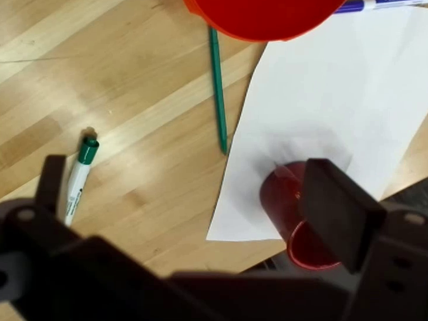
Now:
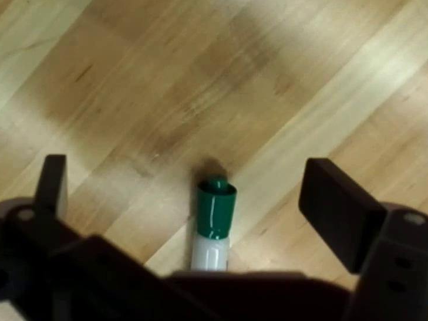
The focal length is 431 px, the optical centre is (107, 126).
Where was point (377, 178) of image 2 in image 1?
[163, 151]
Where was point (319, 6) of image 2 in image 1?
[155, 74]
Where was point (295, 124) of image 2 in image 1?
[133, 121]
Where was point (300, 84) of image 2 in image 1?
[139, 105]
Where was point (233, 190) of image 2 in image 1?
[98, 144]
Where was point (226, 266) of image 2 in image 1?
[87, 176]
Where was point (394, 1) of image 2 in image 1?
[186, 80]
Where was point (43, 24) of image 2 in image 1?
[26, 52]
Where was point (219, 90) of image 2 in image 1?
[103, 100]
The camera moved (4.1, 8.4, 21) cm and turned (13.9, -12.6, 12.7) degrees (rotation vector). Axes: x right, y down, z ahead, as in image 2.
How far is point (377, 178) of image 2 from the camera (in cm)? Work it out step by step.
In image 1: (163, 151)
Lens distortion: small
Corrected for the turn = (163, 151) rotated by (-13.9, 12.6, -12.7) degrees = (285, 238)
Shift in x = 285 - 377 = -92 px
Pixels from centre = 285 - 107 = 178 px
Depth = (focal length * move right - pixels from centre * move ahead) / shift = (431 * 4.1 - 178 * 21) / (-92) = (1767.1 - 3738) / (-92) = -1970.9 / (-92) = 21.4 cm
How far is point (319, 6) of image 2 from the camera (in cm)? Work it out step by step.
In image 1: (155, 74)
Lens distortion: small
Corrected for the turn = (155, 74) rotated by (-13.9, 12.6, -12.7) degrees = (253, 158)
Shift in y = 158 - 6 = 152 px
Pixels from centre = 158 - 126 = 32 px
Depth = (focal length * move down - pixels from centre * move ahead) / shift = (431 * 8.4 - 32 * 21) / 152 = (3620.4 - 672) / 152 = 2948.4 / 152 = 19.4 cm
